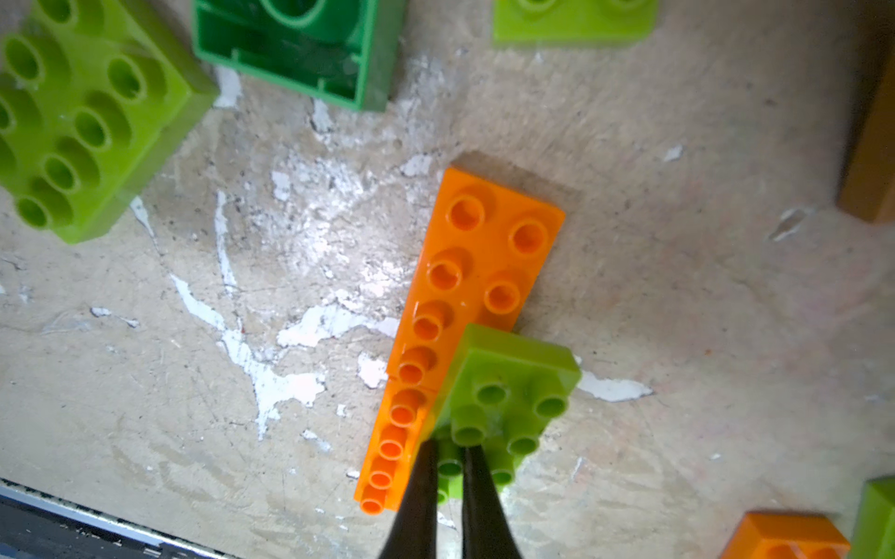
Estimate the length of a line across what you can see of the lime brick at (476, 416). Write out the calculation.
Physical size ≈ 2.8 cm
Endpoints: (442, 404), (539, 438)
Size in pixels = √((539 − 442)² + (438 − 404)²) = 103 px
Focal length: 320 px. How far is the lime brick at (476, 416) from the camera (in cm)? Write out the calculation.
Depth = focal length × physical size ÷ size in pixels = 320 × 2.8 ÷ 103 = 8.7 cm
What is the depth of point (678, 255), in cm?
8.9
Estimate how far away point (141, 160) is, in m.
0.080
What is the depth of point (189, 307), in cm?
10.9
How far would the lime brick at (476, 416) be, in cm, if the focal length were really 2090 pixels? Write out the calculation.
Depth = focal length × physical size ÷ size in pixels = 2090 × 2.8 ÷ 103 = 56.8 cm
